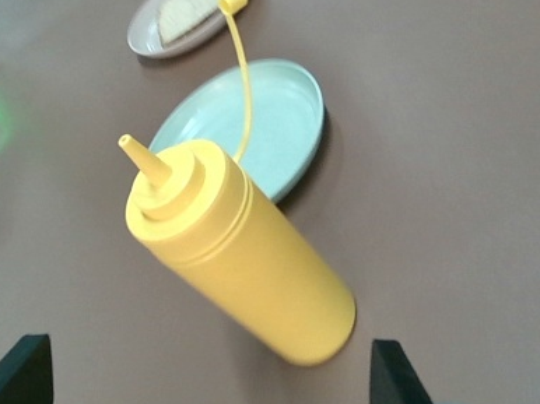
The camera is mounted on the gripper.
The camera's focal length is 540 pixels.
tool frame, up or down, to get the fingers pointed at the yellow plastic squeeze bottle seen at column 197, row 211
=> The gripper should go up.
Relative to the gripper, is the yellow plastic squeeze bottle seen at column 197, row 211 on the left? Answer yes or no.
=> yes
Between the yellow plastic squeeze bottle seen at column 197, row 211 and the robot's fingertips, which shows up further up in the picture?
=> The yellow plastic squeeze bottle seen at column 197, row 211 is further up in the picture.
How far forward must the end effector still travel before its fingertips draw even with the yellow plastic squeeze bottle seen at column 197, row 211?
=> 84 mm ahead.
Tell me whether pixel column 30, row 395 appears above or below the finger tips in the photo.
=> In the photo, pixel column 30, row 395 is below the finger tips.
